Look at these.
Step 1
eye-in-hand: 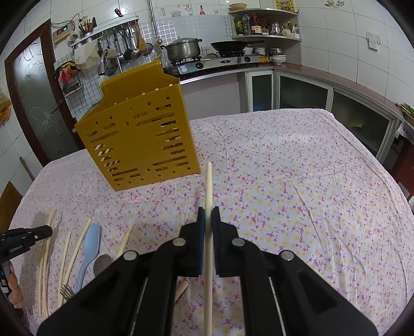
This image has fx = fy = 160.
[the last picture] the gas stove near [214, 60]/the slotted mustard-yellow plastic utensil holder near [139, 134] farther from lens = gas stove
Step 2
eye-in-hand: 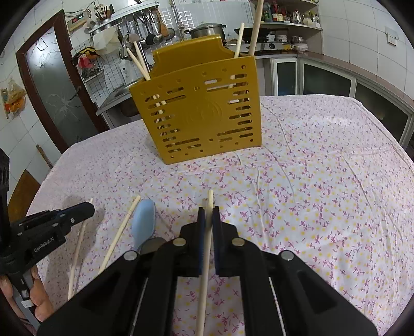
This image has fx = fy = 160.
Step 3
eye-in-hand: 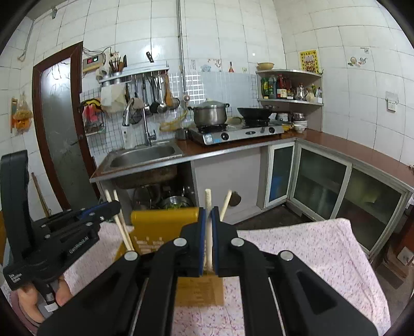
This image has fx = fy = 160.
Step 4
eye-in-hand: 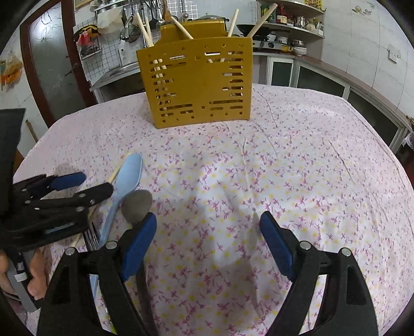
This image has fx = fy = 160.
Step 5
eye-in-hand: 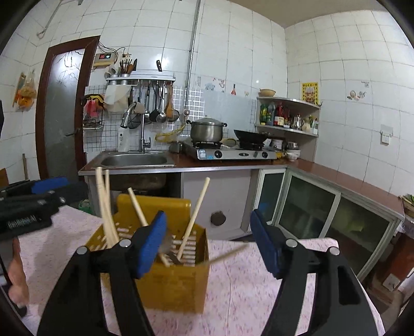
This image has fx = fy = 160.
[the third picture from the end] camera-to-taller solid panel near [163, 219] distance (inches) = 8.4
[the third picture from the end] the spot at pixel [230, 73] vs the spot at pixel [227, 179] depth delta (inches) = 9.0
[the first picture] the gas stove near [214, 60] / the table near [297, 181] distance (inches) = 41.6
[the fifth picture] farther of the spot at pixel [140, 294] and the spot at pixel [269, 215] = spot at pixel [269, 215]
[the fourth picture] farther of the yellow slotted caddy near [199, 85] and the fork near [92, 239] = yellow slotted caddy
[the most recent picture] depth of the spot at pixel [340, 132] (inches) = 46.4
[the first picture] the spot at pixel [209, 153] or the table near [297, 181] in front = table near [297, 181]
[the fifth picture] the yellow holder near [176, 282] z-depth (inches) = 5.7
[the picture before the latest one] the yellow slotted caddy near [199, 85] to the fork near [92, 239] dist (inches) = 9.0
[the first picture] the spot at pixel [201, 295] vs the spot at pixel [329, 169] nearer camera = spot at pixel [201, 295]
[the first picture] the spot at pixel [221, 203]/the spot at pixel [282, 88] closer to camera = spot at pixel [221, 203]
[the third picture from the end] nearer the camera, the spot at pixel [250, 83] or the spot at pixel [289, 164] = spot at pixel [289, 164]
